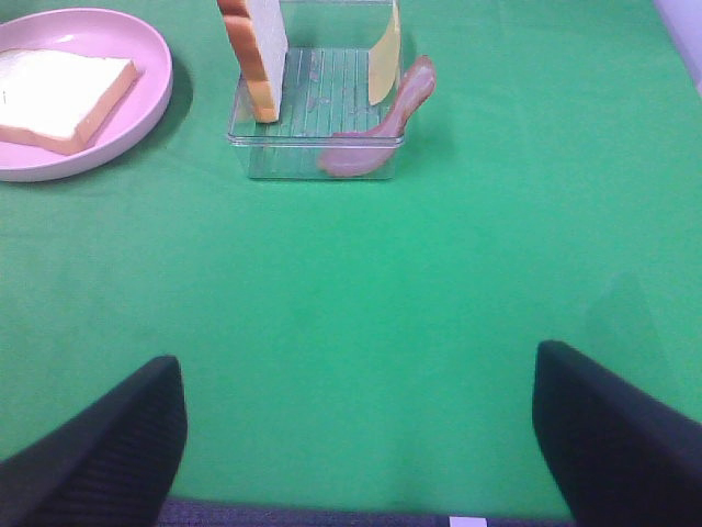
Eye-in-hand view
Of point (81,381) and point (681,189), the more distant from the viewpoint is point (681,189).
The vector from point (681,189) to point (81,381) has a length of 44.2 centimeters.
The camera is separated from point (489,455) by 31.0 centimeters.
